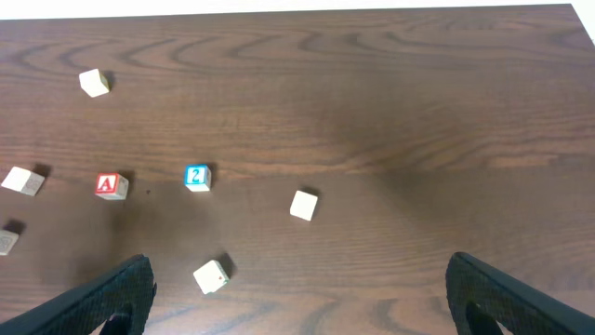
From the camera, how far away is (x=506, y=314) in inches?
2.62

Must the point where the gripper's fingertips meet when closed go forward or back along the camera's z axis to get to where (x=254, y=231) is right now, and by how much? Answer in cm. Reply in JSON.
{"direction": "forward", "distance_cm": 33.8}

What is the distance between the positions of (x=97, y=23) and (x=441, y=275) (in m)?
0.75

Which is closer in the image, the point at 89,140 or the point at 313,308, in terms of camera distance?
the point at 313,308

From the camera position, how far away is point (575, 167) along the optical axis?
473mm

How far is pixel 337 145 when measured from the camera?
48.5 centimetres

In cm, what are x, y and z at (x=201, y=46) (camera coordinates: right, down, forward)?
(-17.5, -22.3, 56.4)

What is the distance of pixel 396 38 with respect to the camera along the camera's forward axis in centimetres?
57.4

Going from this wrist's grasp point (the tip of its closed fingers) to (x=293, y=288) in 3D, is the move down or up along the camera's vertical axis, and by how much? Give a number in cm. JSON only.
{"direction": "down", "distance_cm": 12.9}

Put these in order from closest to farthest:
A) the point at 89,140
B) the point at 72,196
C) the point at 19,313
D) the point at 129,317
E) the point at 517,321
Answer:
the point at 517,321 → the point at 129,317 → the point at 19,313 → the point at 72,196 → the point at 89,140

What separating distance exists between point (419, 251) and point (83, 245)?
476 mm

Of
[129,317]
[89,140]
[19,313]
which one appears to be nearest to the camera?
[129,317]

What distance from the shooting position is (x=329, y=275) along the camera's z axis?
410mm

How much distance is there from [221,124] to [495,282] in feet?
1.54

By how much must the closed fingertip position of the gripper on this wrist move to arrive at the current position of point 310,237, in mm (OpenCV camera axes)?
(23, 67, 335)

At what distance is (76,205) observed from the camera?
1.464ft

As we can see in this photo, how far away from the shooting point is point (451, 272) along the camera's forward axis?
90mm

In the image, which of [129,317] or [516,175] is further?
[516,175]

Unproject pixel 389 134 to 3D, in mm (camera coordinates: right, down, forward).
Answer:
(154, -52, 494)

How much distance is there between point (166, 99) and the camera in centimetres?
51.9

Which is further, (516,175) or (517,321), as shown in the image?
(516,175)

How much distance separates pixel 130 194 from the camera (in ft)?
1.49

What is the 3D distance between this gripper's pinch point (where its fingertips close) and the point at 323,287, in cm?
33.7

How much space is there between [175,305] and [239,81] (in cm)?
36.6

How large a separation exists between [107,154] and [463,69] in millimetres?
631

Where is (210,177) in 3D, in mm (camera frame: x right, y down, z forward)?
(-128, 17, 459)

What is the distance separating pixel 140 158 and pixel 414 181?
42.8 centimetres
